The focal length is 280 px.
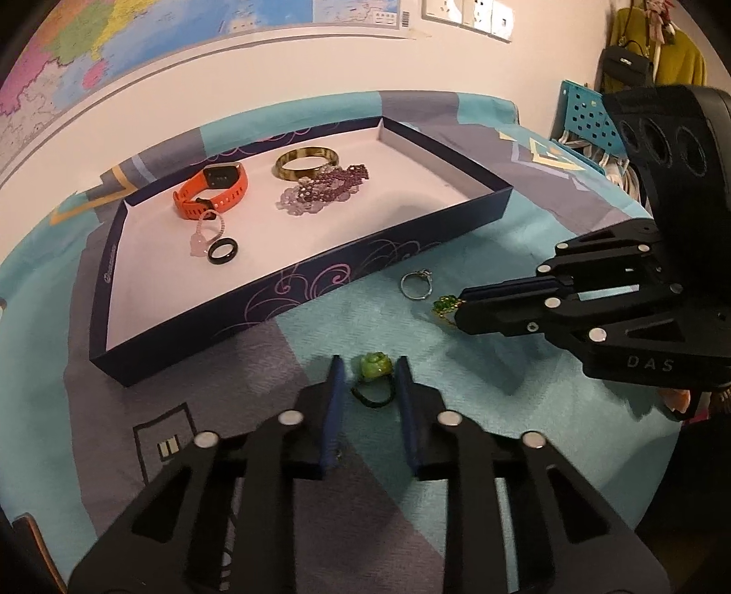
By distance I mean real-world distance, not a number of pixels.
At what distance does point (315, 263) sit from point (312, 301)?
0.092 feet

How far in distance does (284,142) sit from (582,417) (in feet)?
1.086

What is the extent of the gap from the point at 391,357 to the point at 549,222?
0.667 ft

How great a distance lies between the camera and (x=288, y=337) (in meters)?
0.139

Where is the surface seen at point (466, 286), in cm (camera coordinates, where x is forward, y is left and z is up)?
(16.4, -6.0, 0.5)

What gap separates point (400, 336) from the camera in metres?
0.142

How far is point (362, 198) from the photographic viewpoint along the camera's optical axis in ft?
0.709

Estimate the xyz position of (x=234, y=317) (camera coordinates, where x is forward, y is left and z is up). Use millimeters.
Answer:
(127, 66, -11)

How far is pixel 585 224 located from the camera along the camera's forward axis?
221mm

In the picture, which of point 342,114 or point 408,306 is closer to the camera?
point 408,306

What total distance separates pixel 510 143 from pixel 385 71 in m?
0.218

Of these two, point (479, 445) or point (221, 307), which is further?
point (221, 307)

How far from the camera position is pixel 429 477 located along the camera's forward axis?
0.067m

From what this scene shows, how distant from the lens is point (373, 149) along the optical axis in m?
0.282

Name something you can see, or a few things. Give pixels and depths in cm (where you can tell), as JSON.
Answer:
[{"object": "tray", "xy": [318, 289], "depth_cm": 14.9}, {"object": "jade ring", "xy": [375, 366]}]

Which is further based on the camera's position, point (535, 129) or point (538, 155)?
point (535, 129)

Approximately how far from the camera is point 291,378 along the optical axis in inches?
4.92

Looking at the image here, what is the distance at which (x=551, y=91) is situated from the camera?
20.32 inches
